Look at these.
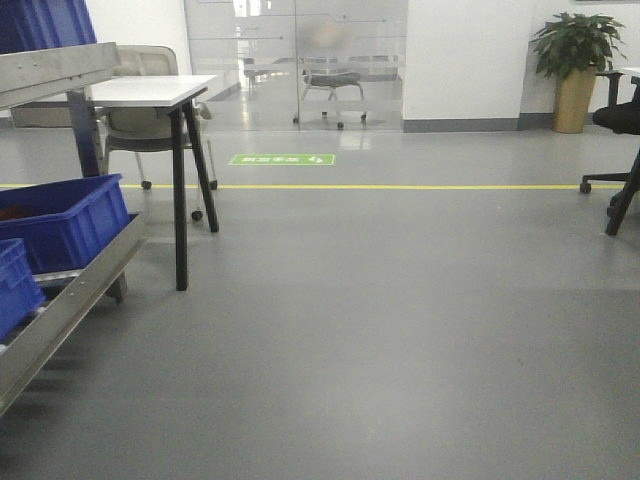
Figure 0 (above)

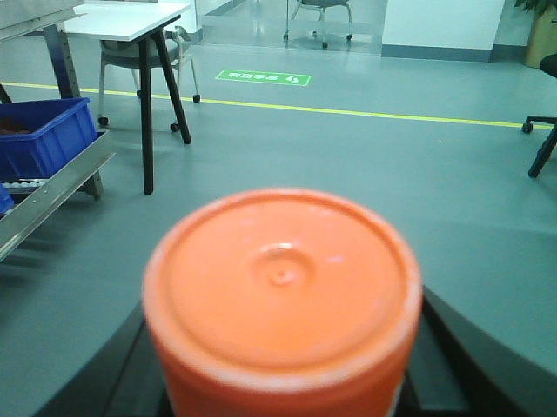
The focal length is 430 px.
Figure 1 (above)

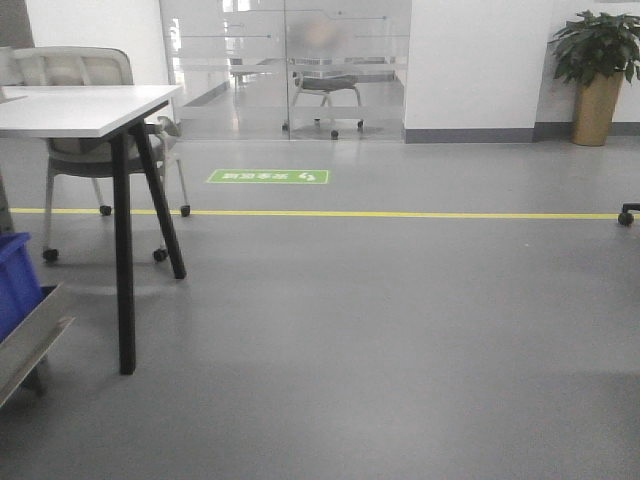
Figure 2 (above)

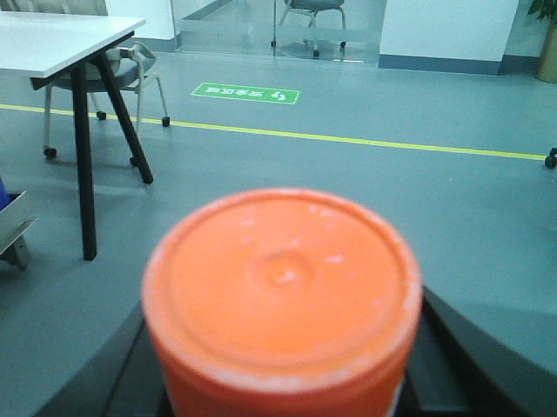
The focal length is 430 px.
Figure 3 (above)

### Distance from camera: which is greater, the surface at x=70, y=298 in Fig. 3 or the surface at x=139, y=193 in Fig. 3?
The more distant is the surface at x=139, y=193 in Fig. 3.

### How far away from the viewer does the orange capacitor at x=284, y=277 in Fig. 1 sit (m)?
0.08 m or so.

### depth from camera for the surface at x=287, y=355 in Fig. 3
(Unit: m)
Around 0.07 m.

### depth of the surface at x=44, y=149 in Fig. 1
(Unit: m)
Its depth is about 1.42 m.

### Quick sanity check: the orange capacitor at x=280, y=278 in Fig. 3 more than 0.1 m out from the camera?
No.

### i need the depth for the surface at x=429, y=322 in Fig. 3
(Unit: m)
Its depth is about 0.10 m.

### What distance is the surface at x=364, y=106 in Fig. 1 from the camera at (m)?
Looks like 2.98 m.

